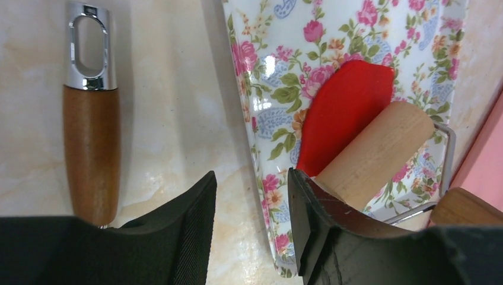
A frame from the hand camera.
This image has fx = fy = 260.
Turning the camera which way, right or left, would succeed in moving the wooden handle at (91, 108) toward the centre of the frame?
left
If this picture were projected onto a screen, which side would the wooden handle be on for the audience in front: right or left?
left
